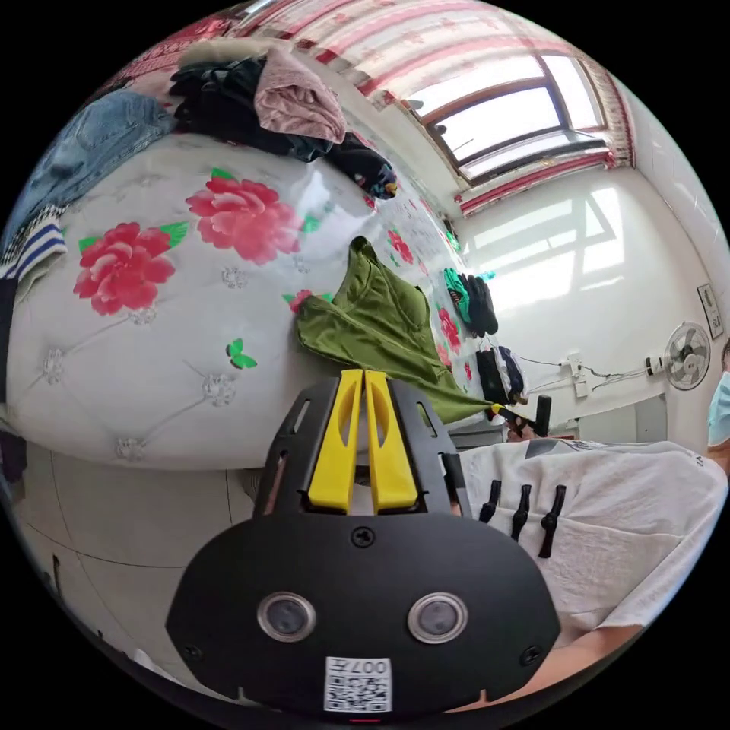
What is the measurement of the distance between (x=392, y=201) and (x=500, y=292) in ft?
4.039

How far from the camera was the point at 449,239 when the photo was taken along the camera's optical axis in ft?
5.120

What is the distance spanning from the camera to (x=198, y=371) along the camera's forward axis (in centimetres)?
16.5

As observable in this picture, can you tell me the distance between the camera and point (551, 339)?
1.201 metres

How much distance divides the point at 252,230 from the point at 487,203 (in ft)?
7.426

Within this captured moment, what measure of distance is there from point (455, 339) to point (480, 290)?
1.126 ft

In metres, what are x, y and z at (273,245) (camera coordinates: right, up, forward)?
(-0.138, 0.181, 0.263)

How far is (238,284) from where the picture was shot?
0.709 feet

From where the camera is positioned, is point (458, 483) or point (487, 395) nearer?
point (458, 483)

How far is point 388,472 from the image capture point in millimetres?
69

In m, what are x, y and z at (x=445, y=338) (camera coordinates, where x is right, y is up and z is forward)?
(0.271, 0.114, 0.713)

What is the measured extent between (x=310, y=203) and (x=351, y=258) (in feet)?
0.493

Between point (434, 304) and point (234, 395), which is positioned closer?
point (234, 395)

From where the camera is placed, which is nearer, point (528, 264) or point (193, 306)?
point (193, 306)

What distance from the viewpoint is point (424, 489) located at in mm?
63

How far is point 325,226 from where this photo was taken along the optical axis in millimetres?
364

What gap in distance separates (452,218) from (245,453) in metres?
2.505

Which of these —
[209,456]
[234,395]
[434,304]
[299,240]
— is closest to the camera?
[209,456]

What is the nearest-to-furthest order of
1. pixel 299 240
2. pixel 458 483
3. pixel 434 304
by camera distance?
pixel 458 483 → pixel 299 240 → pixel 434 304

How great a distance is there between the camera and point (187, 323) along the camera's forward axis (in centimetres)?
16.5

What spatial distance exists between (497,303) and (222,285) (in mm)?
1845

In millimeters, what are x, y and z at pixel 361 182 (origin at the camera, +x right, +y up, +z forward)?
(-22, 612, 536)

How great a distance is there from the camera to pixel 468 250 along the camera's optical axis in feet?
5.614
